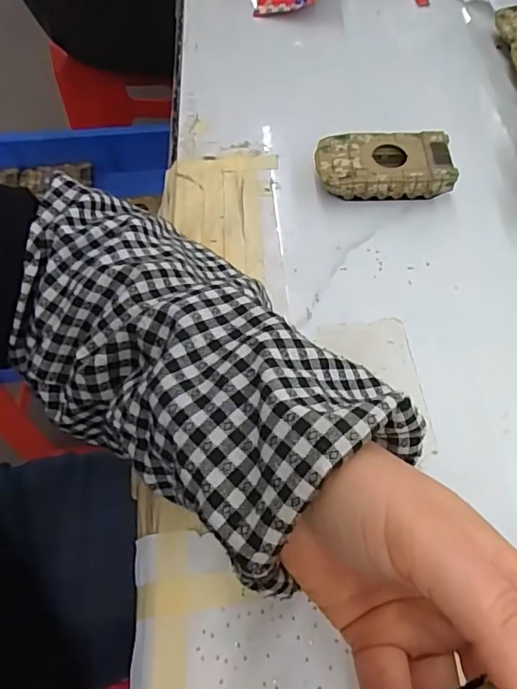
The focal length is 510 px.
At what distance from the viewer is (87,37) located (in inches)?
36.74

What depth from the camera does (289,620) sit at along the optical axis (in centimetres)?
24.0

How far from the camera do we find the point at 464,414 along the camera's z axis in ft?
0.93

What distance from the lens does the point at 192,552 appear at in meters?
0.26

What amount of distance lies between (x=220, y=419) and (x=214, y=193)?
0.770 ft

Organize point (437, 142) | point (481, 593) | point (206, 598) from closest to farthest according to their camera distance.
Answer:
1. point (481, 593)
2. point (206, 598)
3. point (437, 142)

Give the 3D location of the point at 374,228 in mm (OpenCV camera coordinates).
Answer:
(84, -83, 352)

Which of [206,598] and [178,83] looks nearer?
[206,598]

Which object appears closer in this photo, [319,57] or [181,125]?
[181,125]

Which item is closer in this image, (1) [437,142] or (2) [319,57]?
(1) [437,142]

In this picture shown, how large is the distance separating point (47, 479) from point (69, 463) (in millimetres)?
25

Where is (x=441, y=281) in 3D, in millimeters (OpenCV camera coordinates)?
(125, -43, 327)

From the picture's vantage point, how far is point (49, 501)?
0.45m

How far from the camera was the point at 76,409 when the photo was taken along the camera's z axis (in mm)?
258

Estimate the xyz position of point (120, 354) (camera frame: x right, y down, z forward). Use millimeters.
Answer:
(-58, 4, 235)

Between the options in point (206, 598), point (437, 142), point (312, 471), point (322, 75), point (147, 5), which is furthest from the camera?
point (147, 5)

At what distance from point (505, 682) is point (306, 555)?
8.4 cm

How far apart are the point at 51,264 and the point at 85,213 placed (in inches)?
1.55

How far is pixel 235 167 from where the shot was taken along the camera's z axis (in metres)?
0.39

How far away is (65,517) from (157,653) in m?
0.22

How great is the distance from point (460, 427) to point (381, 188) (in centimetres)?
17.6

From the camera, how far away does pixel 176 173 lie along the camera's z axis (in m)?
0.39

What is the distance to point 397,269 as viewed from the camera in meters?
0.33
